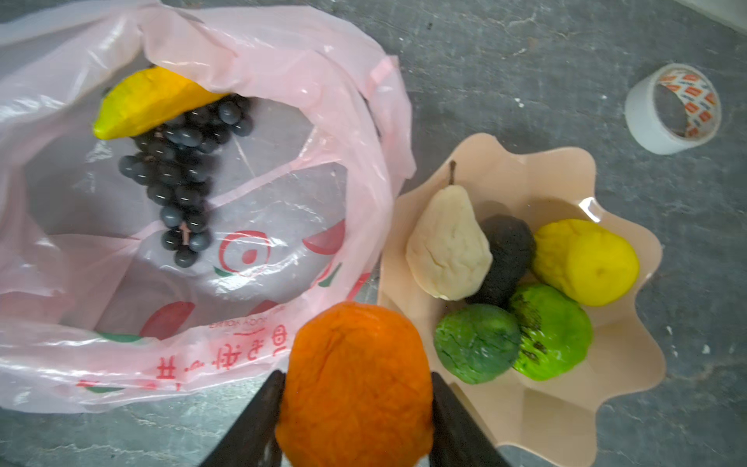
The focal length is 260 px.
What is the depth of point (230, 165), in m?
0.269
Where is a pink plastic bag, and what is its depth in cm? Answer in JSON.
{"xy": [283, 81], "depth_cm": 16.5}
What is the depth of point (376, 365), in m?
0.078
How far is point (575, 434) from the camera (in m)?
0.212
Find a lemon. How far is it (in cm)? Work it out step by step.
Position in the image: (586, 263)
Edge pixels: (566, 294), (601, 227)
Apparent span = sqrt((601 - 566)^2 + (294 - 227)^2) = 76 px
Real span ≈ 5.7 cm
Distance = focal length * real span / apparent span = 260 * 5.7 / 76 = 19.5 cm
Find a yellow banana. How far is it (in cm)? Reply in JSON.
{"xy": [150, 100], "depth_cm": 17.0}
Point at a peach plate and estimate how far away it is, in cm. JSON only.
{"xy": [630, 363], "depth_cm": 22.4}
